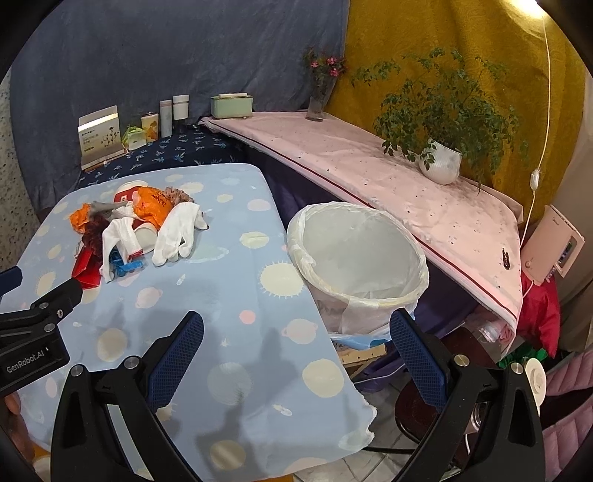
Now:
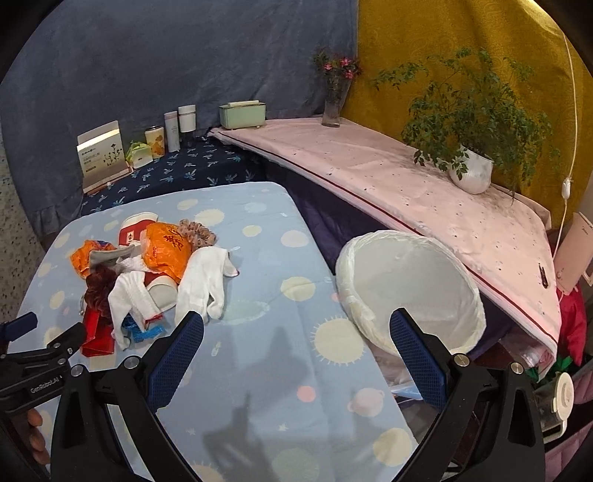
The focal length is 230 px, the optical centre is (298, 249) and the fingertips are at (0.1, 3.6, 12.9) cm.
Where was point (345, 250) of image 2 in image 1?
[298, 214]
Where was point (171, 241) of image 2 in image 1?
[157, 199]
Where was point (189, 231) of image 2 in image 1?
[173, 194]
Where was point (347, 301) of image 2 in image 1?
[292, 249]
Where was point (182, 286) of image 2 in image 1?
[161, 231]
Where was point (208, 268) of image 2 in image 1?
[183, 219]
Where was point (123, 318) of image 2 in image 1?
[112, 249]
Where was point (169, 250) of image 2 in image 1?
[155, 204]
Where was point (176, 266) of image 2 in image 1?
[159, 216]
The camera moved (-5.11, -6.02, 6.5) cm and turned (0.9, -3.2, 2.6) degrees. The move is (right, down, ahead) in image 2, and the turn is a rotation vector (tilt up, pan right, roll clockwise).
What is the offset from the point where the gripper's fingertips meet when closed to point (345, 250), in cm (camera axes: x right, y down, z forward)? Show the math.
Same point in image 1: (298, 214)
Lens distortion: small
Without the rotation = (298, 214) rotated by (-0.9, 3.2, -2.6) degrees = (309, 217)
Parallax in x = 309 − 345 = -36 px
Pixels from centre = 309 − 298 = 11 px
Depth = (focal length × move right − pixels from centre × move ahead) / parallax = (230 × (-5.11) − 11 × 6.5) / (-36) = (-1175.3 − 71.5) / (-36) = -1246.8 / (-36) = 34.6 cm
Right of the camera ≈ 7.3 cm
Down from the camera ≈ 0.2 cm
Offset = (right, down, depth) − fingertips = (7.3, 0.2, 34.6) − (0.1, 3.6, 12.9) = (7.2, -3.4, 21.7) cm
If I closed now, would that point be between the fingertips? no
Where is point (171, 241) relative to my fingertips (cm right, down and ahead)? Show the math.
Same point in image 1: (157, 199)
Lens distortion: too large to triangulate
Depth by eye ≈ 29.1 cm
Right of the camera ≈ -18.0 cm
Down from the camera ≈ -1.0 cm
Offset = (right, down, depth) − fingertips = (-18.0, -1.0, 29.1) − (0.1, 3.6, 12.9) = (-18.1, -4.6, 16.2) cm
If I closed now, would that point be between the fingertips? no
